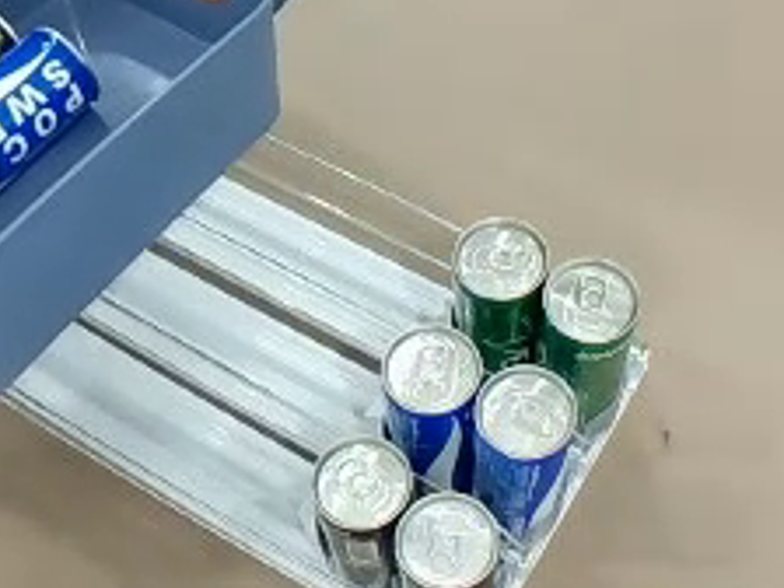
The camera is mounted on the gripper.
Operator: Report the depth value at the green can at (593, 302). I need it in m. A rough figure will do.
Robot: Maybe 0.65 m.
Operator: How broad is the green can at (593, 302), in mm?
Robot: Around 46 mm, I'd say.
